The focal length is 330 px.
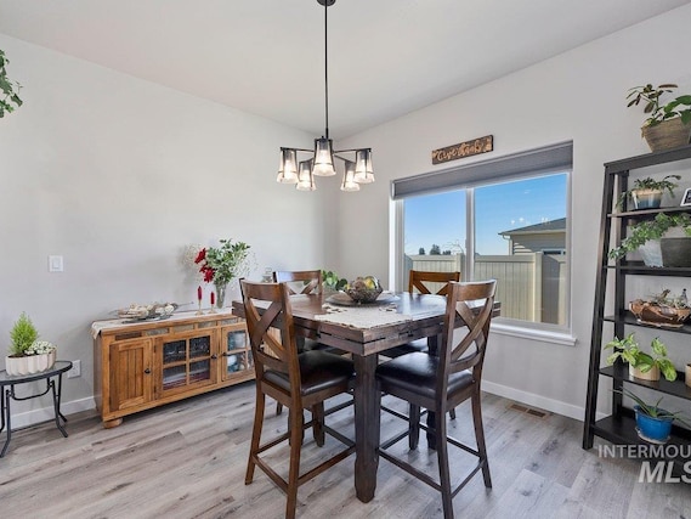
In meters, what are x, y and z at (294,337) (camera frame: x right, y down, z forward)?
(-0.22, 0.35, 1.47)

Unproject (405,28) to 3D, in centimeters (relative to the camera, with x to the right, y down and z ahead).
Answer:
(39, -150, 211)

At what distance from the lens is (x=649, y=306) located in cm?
175

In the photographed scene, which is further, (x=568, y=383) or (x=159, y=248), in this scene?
(x=159, y=248)

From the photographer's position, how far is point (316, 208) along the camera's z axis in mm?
4070

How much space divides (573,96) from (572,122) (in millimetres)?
180

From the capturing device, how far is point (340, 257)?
4.24 meters

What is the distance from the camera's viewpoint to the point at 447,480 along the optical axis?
4.54 ft

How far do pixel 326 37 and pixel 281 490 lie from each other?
8.59 feet

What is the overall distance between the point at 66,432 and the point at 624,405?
12.2 ft

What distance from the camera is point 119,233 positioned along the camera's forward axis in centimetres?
273

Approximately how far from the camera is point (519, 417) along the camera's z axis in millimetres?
2357

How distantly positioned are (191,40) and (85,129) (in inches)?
43.1

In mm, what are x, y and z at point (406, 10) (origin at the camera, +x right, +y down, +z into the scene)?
(369, -1496, 1957)

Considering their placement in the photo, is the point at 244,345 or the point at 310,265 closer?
the point at 244,345

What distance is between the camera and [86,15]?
2.09 m

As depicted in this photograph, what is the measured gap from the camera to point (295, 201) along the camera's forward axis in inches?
152

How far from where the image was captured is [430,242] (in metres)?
3.42

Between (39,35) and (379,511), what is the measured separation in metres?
3.56

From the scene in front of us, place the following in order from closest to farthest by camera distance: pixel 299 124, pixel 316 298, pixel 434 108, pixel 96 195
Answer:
pixel 316 298, pixel 96 195, pixel 434 108, pixel 299 124

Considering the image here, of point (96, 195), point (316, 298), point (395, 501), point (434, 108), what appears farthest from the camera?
point (434, 108)

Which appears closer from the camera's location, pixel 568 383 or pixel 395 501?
pixel 395 501

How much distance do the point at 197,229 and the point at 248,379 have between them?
57.7 inches
